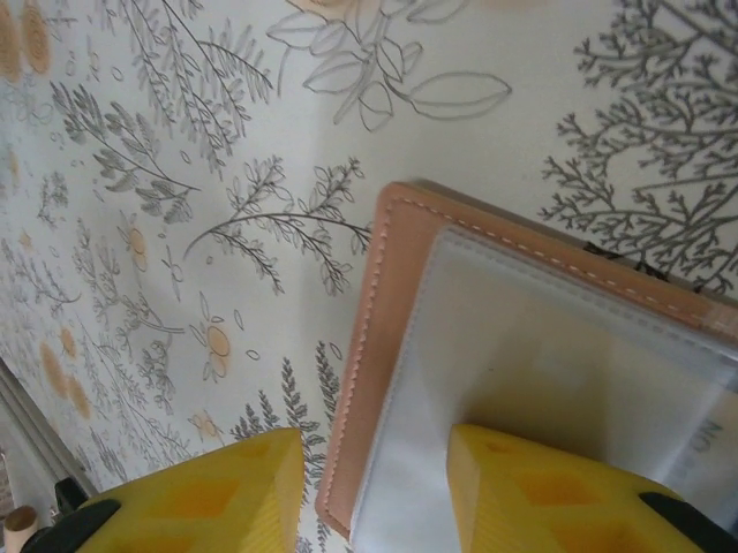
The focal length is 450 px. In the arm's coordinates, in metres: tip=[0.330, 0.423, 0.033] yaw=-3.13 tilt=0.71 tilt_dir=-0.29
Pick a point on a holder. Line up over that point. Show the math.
Holder: at (386, 300)
Where the gripper would land: (411, 421)
Gap right in the image ≈ -0.008 m
Gap up in the image ≈ 0.028 m
Image right, in the arm's axes = (cos(yaw), sin(yaw)) = (cos(-3.13), sin(-3.13)) = (-1.000, -0.012)
Image up, in the arm's axes = (-sin(yaw), cos(yaw)) = (0.012, -1.000)
Move = gap right * image right + gap up * image up = -0.008 * (-1.000, -0.012) + 0.028 * (0.012, -1.000) = (0.008, -0.028) m
Goal = tip + move = (0.330, 0.423) + (0.008, -0.028) = (0.338, 0.395) m
Length of the move = sqrt(0.008^2 + (-0.028)^2) = 0.029 m
Lined up before the move (within 0.02 m)? 0.029 >= 0.02, so no
